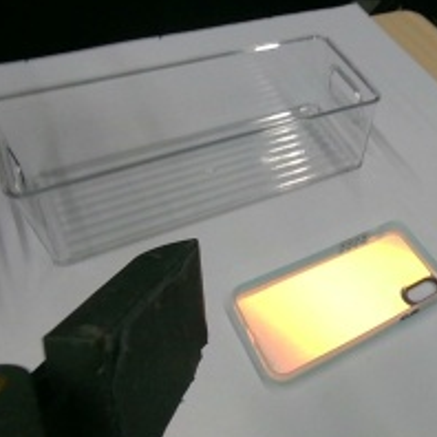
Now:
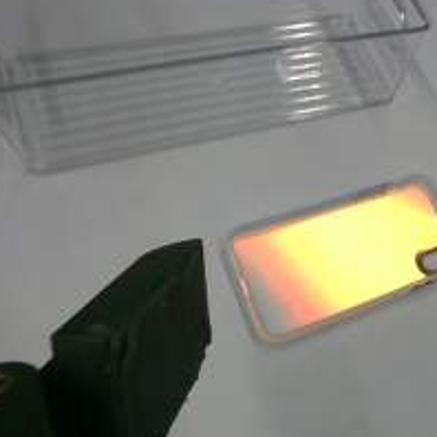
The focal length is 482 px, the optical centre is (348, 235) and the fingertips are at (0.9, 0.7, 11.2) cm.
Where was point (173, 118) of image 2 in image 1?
[174, 204]
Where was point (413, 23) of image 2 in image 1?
[366, 97]
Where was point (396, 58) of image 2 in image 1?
[358, 129]
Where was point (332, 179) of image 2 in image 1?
[317, 236]
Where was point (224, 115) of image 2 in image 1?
[217, 196]
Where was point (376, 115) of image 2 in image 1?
[349, 179]
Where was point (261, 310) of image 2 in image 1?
[266, 353]
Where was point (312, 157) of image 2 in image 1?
[298, 220]
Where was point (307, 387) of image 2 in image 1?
[316, 416]
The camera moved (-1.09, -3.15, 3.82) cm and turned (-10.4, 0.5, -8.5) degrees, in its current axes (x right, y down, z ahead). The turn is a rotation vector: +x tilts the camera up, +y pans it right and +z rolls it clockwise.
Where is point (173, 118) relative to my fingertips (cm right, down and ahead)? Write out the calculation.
In image 1: (174, 204)
Lens distortion: small
With the camera's turn undone = (174, 204) rotated by (10.4, -0.5, 8.5) degrees = (177, 87)
Shift in y = 87 − 118 = -31 px
Pixels from centre = 87 − 235 = -148 px
Depth = (focal length × move down − pixels from centre × move ahead) ÷ shift = (482 × (-3.15) − (-148) × 3.82) ÷ (-31) = (-1518.3 − (-565.36)) ÷ (-31) = -952.94 ÷ (-31) = 30.7 cm
Right of the camera = (x − centre x) × depth ÷ focal length = (173 − 348) × 30.7 ÷ 482 = -11.1 cm
Down from the camera = (y − centre y) × depth ÷ focal length = (118 − 235) × 30.7 ÷ 482 = -7.5 cm
Offset = (right, down, depth) − fingertips = (-11.1, -7.5, 30.7) − (0.9, 0.7, 11.2) = (-12.0, -8.2, 19.5) cm
Between the fingers? no
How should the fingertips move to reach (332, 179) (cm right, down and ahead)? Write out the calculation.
In image 1: (317, 236)
Lens distortion: small
With the camera's turn undone = (317, 236) rotated by (10.4, -0.5, 8.5) degrees = (319, 143)
Shift in y = 143 − 179 = -36 px
Pixels from centre = 143 − 235 = -92 px
Depth = (focal length × move down − pixels from centre × move ahead) ÷ shift = (482 × (-3.15) − (-92) × 3.82) ÷ (-36) = (-1518.3 − (-351.44)) ÷ (-36) = -1166.86 ÷ (-36) = 32.4 cm
Right of the camera = (x − centre x) × depth ÷ focal length = (332 − 348) × 32.4 ÷ 482 = -1.1 cm
Down from the camera = (y − centre y) × depth ÷ focal length = (179 − 235) × 32.4 ÷ 482 = -3.8 cm
Offset = (right, down, depth) − fingertips = (-1.1, -3.8, 32.4) − (0.9, 0.7, 11.2) = (-2.0, -4.5, 21.2) cm
Between the fingers? no
